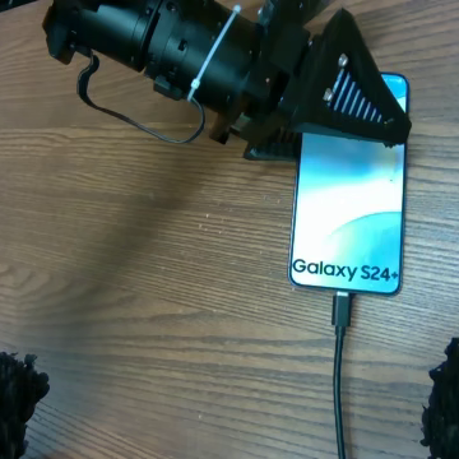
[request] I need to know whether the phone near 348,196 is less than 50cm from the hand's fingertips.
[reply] Yes
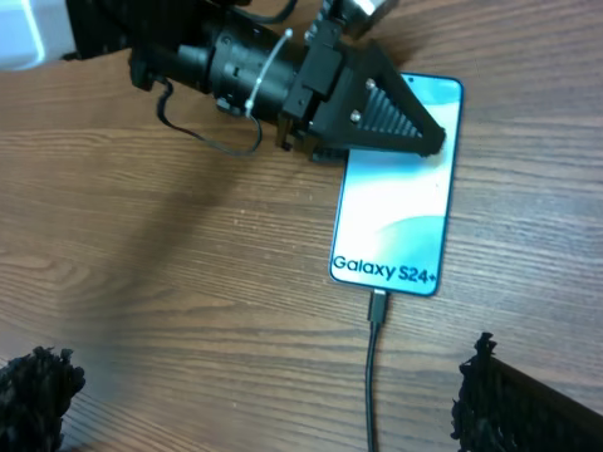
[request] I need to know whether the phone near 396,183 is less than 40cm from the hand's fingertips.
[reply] Yes
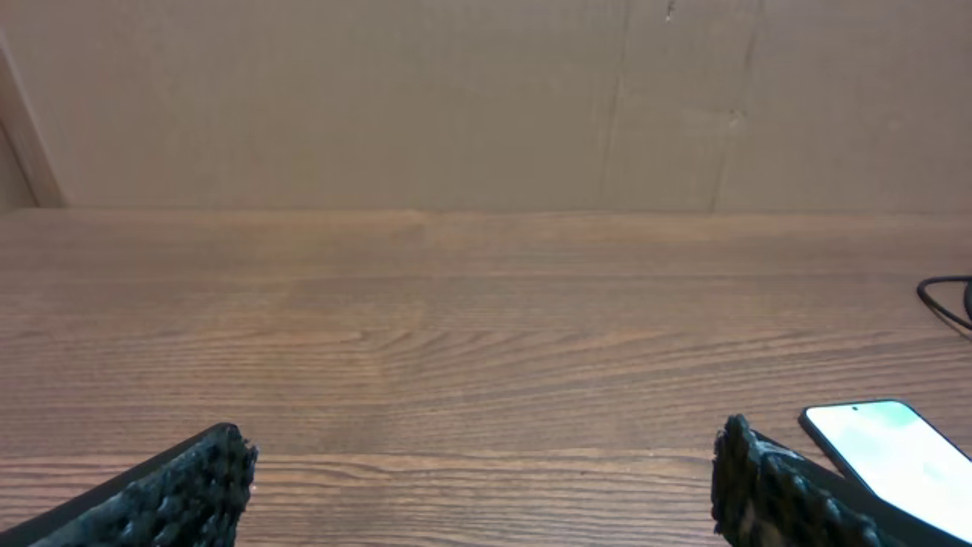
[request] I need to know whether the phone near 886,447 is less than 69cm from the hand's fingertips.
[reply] Yes
